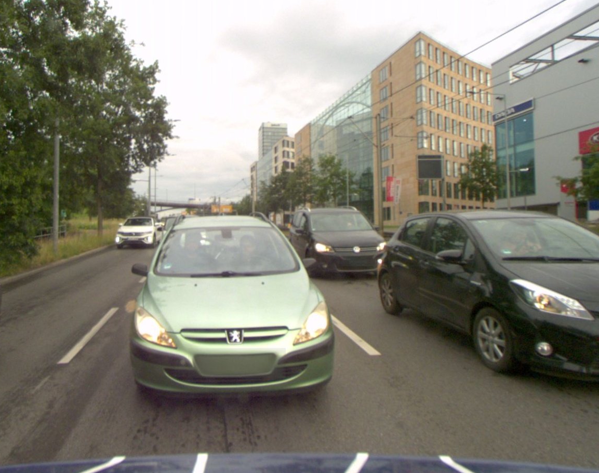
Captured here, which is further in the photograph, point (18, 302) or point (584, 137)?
point (584, 137)

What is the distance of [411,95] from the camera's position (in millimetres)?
76546

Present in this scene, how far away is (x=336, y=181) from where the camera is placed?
80.1m

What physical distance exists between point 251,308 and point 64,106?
10.2 meters

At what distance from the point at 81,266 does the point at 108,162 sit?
11.2 metres

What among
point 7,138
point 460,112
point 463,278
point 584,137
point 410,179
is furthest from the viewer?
point 460,112

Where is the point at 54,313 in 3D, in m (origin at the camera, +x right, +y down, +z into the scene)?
(-4.26, 1.36, 7.60)

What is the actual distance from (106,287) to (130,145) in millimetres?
16706

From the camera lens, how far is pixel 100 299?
29.1 ft

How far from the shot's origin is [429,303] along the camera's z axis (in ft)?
19.4

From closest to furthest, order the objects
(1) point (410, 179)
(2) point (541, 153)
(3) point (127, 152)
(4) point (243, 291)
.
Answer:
1. (4) point (243, 291)
2. (3) point (127, 152)
3. (2) point (541, 153)
4. (1) point (410, 179)

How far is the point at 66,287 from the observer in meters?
10.3

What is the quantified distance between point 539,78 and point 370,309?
173ft

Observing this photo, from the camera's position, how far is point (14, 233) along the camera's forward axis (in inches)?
444

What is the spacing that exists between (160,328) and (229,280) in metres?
1.88

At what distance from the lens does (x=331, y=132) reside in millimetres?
32410

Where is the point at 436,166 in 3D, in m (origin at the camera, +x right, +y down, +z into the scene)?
(12.57, -6.87, 49.13)

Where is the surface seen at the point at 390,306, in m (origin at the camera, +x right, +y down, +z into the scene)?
(1.21, 0.99, 7.20)

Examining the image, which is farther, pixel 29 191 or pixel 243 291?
pixel 29 191

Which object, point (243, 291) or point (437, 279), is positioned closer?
point (243, 291)

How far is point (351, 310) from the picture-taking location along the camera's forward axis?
8.14 meters

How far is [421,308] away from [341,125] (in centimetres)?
2525

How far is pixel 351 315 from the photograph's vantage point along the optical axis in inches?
306
